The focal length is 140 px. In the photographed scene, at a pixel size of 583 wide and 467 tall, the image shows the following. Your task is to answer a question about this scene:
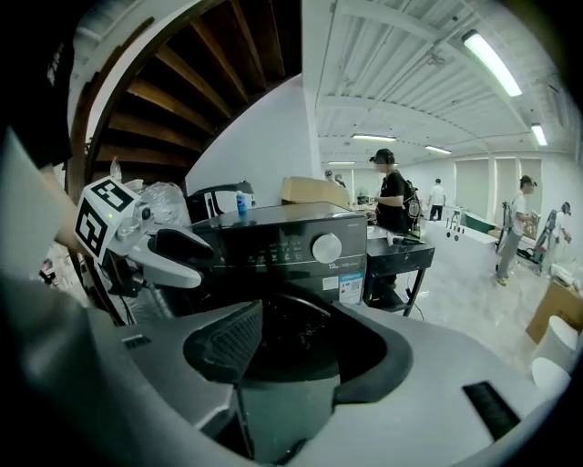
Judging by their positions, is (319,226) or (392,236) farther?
(392,236)

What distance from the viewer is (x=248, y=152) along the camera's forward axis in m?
1.463

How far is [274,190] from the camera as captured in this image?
5.324 feet

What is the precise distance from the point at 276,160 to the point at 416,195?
5.274 feet

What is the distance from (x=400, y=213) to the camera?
113.4 centimetres

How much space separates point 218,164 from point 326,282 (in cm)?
183.5

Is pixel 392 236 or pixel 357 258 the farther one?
pixel 392 236

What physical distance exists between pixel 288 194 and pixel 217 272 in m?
0.858

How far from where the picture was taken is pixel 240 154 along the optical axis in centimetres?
146.2

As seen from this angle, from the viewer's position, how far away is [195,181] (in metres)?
1.514

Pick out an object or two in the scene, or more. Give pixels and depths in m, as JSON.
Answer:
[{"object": "control knob", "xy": [326, 247], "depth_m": 0.287}]

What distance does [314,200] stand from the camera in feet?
3.407

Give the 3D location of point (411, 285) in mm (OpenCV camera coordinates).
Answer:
(1533, 665, 1414)

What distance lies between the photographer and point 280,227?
0.294 m

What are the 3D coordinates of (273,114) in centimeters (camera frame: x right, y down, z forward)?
(-24.6, -146.5, 134.6)

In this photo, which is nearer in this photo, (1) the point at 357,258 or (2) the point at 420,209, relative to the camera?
(1) the point at 357,258

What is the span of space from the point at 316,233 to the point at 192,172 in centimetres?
200.5

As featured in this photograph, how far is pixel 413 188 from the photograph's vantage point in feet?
3.725
